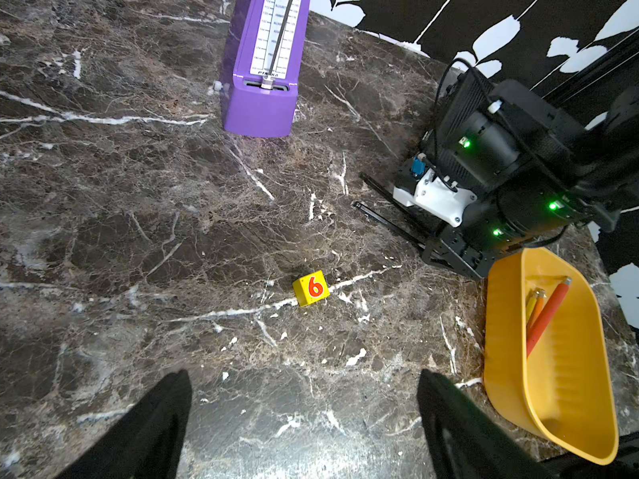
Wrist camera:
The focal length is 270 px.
[request] What's the z-distance of the purple metronome from the camera?
[reply] 293 mm.
[request] yellow storage box visible?
[reply] Yes.
